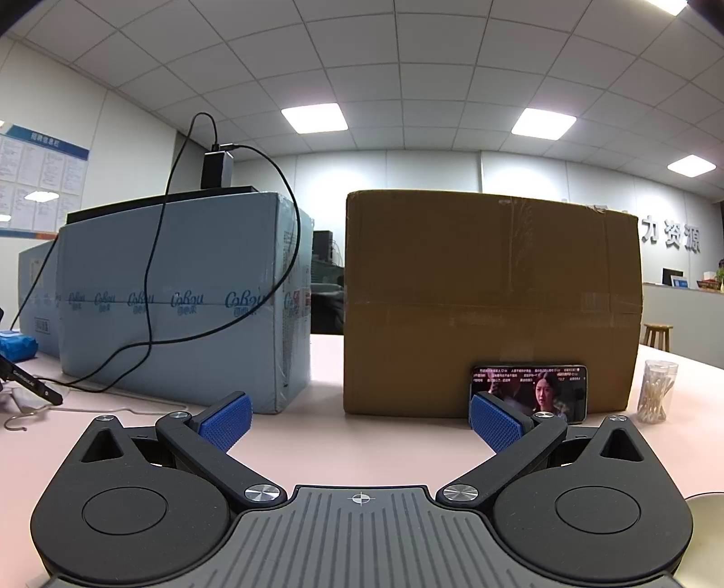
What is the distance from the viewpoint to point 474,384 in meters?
0.384

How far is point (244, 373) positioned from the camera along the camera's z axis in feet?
1.330

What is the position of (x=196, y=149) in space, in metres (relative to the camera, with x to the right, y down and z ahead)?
(-2.016, -1.976, 3.381)

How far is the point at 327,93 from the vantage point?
2612 millimetres

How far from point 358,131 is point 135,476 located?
3974mm

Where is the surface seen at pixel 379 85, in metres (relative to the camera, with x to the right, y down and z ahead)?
(0.141, -1.994, 2.482)

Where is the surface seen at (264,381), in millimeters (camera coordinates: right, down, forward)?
(-123, 85, 405)

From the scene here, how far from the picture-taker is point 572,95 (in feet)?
6.928

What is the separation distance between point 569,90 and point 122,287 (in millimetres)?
3297

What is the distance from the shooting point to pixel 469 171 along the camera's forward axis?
3824 millimetres

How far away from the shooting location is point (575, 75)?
181.4 cm

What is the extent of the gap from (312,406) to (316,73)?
281.5 cm

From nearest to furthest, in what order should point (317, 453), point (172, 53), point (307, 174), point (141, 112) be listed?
1. point (317, 453)
2. point (172, 53)
3. point (141, 112)
4. point (307, 174)

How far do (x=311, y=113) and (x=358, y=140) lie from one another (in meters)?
0.864

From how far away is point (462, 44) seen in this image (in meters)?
1.786

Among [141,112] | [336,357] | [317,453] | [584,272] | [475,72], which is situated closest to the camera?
[317,453]

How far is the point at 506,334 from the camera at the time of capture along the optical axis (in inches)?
15.34

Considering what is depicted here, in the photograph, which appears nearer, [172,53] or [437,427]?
[437,427]

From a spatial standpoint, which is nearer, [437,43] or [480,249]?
[480,249]

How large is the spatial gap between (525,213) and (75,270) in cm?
70.9

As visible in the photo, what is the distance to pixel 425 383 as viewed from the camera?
409mm

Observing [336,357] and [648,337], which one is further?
[648,337]

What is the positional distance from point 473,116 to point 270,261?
3.405 metres
